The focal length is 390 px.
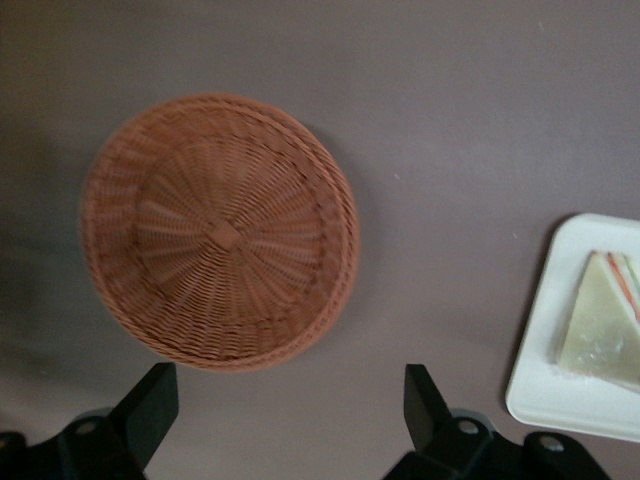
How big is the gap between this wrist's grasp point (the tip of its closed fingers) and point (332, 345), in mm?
323

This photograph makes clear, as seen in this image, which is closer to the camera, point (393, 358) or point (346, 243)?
point (346, 243)

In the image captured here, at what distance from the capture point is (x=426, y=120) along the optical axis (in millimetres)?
417

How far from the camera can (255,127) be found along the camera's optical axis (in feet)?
1.294

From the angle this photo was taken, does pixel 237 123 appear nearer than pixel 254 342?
Yes

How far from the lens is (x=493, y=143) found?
1.376 feet

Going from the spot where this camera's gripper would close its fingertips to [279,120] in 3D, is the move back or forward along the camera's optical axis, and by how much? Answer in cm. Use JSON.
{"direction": "forward", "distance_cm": 21.1}

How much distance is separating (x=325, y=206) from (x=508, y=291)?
0.239 meters

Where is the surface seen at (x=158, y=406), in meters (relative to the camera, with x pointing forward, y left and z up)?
(0.131, 0.056, -0.055)

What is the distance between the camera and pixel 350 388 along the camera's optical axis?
1.608ft

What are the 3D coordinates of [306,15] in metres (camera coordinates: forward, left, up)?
(0.401, 0.017, 0.239)

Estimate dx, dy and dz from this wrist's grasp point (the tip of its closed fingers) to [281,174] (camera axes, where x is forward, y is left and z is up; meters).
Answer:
(0.257, 0.033, 0.129)

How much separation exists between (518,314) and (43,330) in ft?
1.929

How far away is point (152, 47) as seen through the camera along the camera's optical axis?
1.354ft

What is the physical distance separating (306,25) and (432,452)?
42.0 centimetres

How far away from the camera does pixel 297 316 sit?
441 millimetres

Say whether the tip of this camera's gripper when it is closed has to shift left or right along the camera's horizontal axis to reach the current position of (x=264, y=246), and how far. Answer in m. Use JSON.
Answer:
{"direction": "left", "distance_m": 0.054}

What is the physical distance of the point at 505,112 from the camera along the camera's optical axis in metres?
0.412

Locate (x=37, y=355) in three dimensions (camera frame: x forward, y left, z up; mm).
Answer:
(495, 367, -142)

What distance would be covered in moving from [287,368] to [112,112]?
0.362 m

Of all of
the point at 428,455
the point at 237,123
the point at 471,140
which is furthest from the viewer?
the point at 471,140

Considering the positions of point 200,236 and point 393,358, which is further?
point 393,358

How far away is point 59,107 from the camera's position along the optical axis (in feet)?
1.410

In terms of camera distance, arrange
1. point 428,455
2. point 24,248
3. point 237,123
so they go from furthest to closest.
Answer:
point 24,248 > point 237,123 > point 428,455

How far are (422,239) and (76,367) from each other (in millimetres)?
466

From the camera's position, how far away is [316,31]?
15.88 inches

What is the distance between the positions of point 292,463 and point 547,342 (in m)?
0.361
